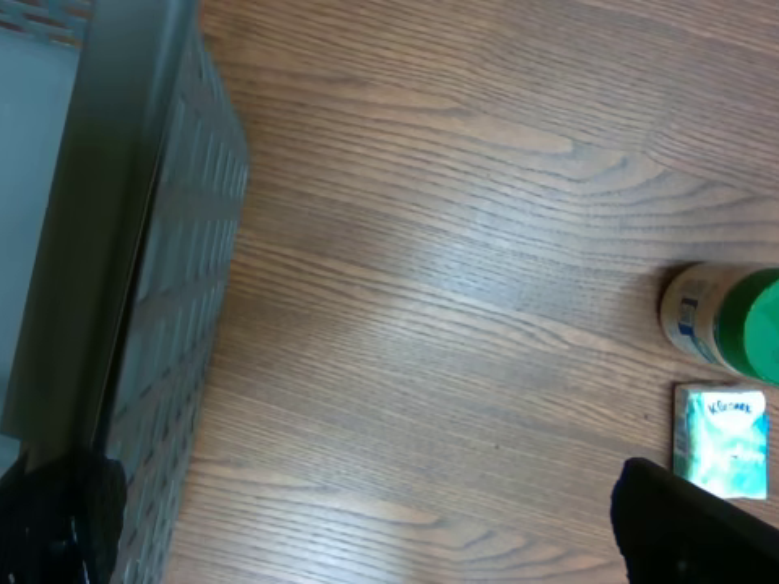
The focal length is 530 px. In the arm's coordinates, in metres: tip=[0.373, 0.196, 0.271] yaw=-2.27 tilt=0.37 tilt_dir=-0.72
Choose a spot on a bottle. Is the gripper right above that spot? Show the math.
Bottle: at (766, 322)
Where the gripper would land: (358, 306)
Error right in the picture ≈ 0.223 m
Error up in the picture ≈ 0.003 m
Picture right, in the arm's axes = (cos(yaw), sin(yaw)) = (cos(-2.27), sin(-2.27)) = (-0.644, -0.765)
Picture up, in the arm's axes = (-sin(yaw), cos(yaw)) = (0.765, -0.644)
Move = error right × picture right + error up × picture up = 0.223 × (-0.644, -0.765) + 0.003 × (0.765, -0.644) = (-0.141, -0.173) m
Target = tip + move = (0.373, 0.196) + (-0.141, -0.173) = (0.232, 0.023) m
Length of the move = √((-0.141)² + (-0.173)²) = 0.223 m
Lined up (within 0.02 m)? 0.223 ≥ 0.02, so no
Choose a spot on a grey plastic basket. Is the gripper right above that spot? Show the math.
Grey plastic basket: at (103, 167)
Where the gripper would land: (358, 306)
Error right in the picture ≈ -0.047 m
Error up in the picture ≈ 0.056 m
Picture right, in the arm's axes = (cos(yaw), sin(yaw)) = (cos(-2.27), sin(-2.27)) = (-0.644, -0.765)
Picture up, in the arm's axes = (-sin(yaw), cos(yaw)) = (0.765, -0.644)
Move = error right × picture right + error up × picture up = -0.047 × (-0.644, -0.765) + 0.056 × (0.765, -0.644) = (0.073, 0.000) m
Target = tip + move = (0.373, 0.196) + (0.073, 0.000) = (0.446, 0.196) m
Length of the move = √(0.073² + 0.000²) = 0.073 m
Lined up (within 0.02 m)? 0.073 ≥ 0.02, so no
